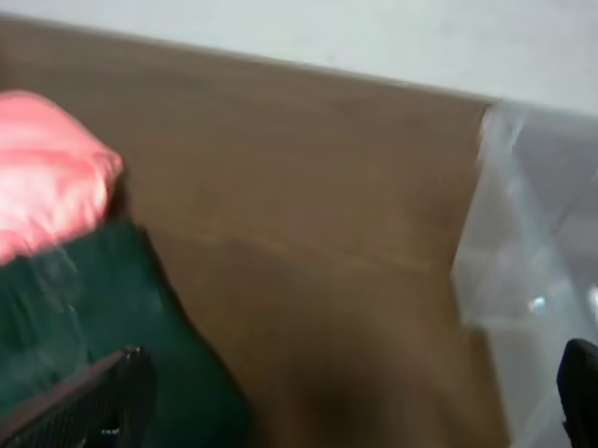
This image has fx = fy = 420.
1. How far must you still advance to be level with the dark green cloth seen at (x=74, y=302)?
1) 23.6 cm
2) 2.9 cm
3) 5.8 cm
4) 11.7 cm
4
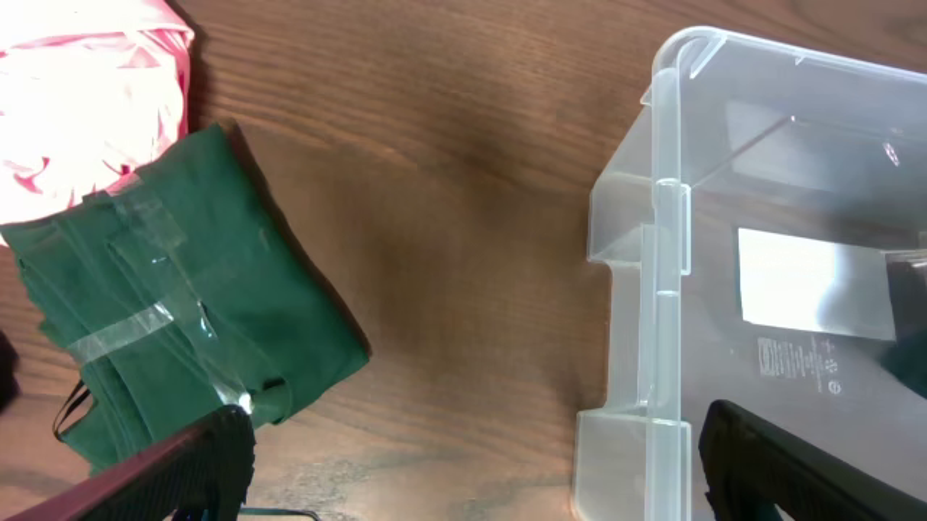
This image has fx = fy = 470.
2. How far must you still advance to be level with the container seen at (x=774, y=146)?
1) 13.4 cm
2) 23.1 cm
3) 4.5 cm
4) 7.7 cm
2
